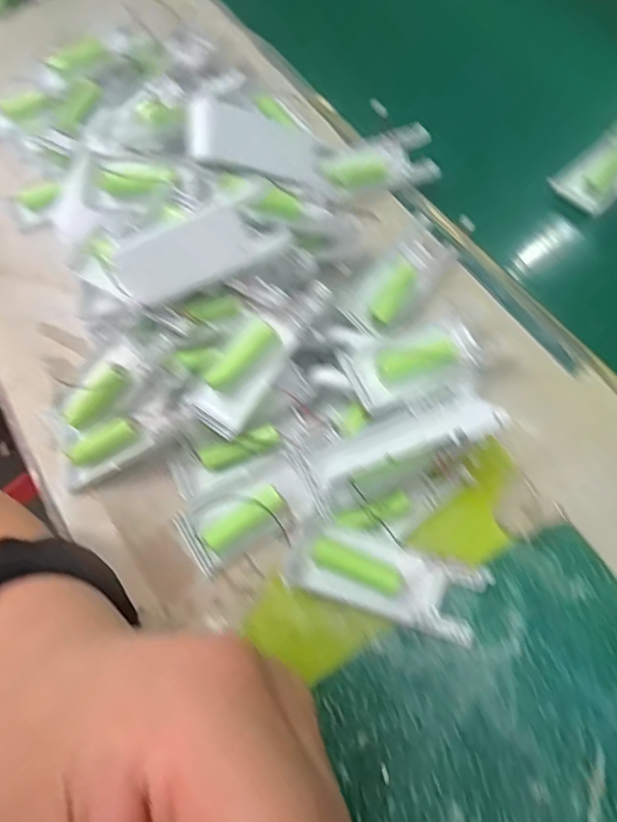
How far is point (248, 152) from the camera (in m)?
0.346
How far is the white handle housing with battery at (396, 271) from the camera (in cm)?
37.2
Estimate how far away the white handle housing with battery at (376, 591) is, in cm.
30.0
